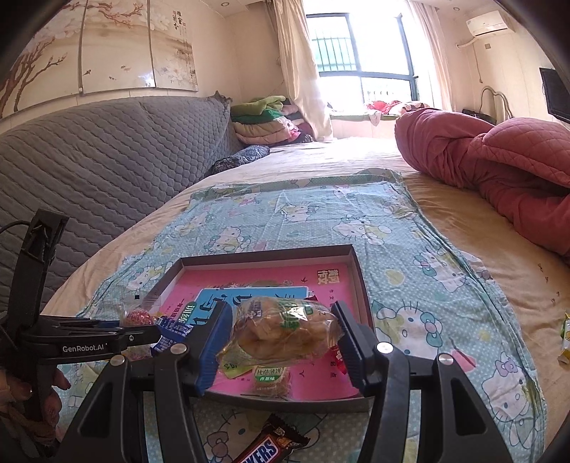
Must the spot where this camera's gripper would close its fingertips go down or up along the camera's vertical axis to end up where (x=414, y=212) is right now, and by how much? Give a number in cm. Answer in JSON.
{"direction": "up", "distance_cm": 12.1}

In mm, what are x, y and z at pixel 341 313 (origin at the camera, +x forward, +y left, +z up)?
(97, -28, -30)

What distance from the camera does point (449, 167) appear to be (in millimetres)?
502

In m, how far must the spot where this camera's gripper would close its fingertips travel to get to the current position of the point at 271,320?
0.030

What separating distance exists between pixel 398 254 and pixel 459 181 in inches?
18.22

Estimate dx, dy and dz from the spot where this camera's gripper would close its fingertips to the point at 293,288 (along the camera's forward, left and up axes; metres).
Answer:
(0.168, -0.014, -0.017)

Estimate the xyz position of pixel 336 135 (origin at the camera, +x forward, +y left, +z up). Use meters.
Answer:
(2.372, -0.663, 1.399)

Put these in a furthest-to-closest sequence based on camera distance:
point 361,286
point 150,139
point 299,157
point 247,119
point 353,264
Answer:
1. point 247,119
2. point 299,157
3. point 150,139
4. point 353,264
5. point 361,286

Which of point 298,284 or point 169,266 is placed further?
point 169,266

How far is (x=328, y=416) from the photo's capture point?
0.480ft

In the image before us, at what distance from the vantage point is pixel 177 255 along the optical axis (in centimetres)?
44.3

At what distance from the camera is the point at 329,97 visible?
261.4cm

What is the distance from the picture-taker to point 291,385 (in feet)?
0.573

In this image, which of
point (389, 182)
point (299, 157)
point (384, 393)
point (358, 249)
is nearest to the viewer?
point (384, 393)

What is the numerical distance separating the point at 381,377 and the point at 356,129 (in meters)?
2.893

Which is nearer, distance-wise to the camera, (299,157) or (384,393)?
(384,393)

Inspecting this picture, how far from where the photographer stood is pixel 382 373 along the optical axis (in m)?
0.061

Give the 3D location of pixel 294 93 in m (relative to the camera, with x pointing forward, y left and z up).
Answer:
(2.076, -0.139, 1.816)

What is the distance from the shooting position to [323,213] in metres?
0.489

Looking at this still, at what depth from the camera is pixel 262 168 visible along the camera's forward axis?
3.271ft

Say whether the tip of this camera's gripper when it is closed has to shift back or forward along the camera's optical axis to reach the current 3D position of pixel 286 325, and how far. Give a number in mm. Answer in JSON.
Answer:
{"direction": "back", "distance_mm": 30}

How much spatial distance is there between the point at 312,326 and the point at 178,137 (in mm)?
1241

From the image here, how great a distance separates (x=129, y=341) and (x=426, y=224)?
0.517 meters

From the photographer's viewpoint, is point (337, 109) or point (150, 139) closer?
point (150, 139)

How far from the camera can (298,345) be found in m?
0.098

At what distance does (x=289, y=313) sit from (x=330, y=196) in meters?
0.509

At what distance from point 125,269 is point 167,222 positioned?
24.9 centimetres
